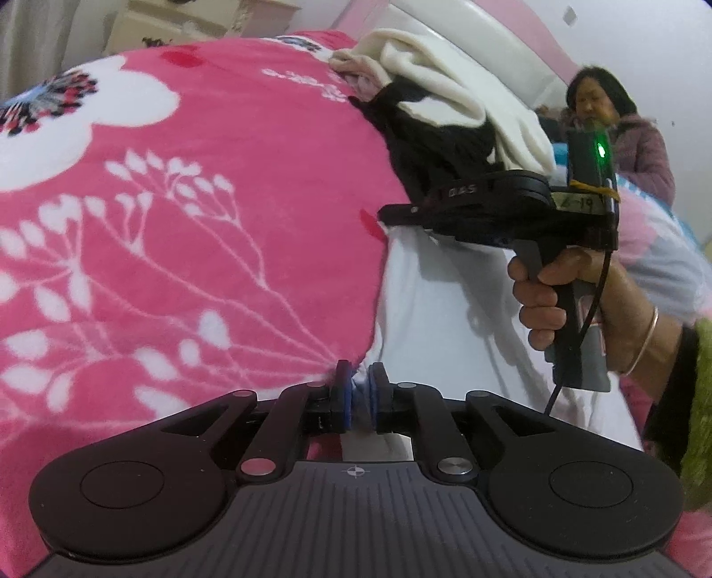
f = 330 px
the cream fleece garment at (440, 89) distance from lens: 433 millimeters
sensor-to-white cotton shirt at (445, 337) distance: 204 millimeters
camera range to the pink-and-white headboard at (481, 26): 815 millimeters
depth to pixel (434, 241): 266 millimeters
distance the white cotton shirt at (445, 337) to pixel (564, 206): 112 millimeters
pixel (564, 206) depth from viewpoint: 170 millimeters
